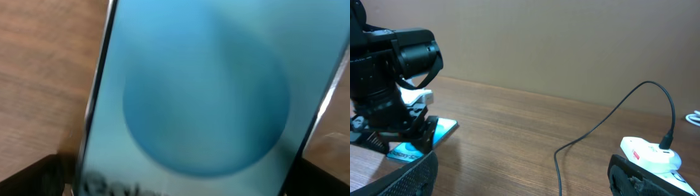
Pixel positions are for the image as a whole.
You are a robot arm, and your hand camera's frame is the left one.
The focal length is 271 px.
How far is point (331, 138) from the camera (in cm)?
9.8
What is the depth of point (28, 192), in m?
0.073
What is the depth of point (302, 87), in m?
0.081
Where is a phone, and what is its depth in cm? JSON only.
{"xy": [229, 65], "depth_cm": 7.9}
